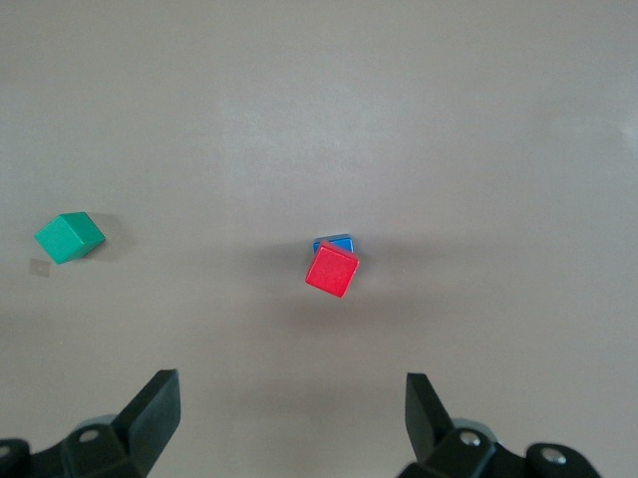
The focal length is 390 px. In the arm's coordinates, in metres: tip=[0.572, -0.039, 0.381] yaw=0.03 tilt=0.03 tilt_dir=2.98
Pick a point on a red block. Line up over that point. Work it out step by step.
Red block: at (333, 268)
Where the gripper would land: (316, 265)
Offset right in the picture ≈ 0.020 m
Offset up in the picture ≈ -0.005 m
Picture right, in the arm's axes = (cos(yaw), sin(yaw)) = (cos(0.03), sin(0.03)) = (1.000, 0.030)
Picture up, in the arm's axes = (-sin(yaw), cos(yaw)) = (-0.030, 1.000)
Move = offset right × picture right + offset up × picture up = 0.020 × (1.000, 0.030) + (-0.005) × (-0.030, 1.000) = (0.020, -0.004) m
Target = tip + move = (0.572, -0.039) + (0.020, -0.004) = (0.592, -0.043) m
Length of the move = √(0.020² + (-0.004)²) = 0.02040 m
Lined up before moving (within 0.02 m)? 0.02040 ≥ 0.02, so no
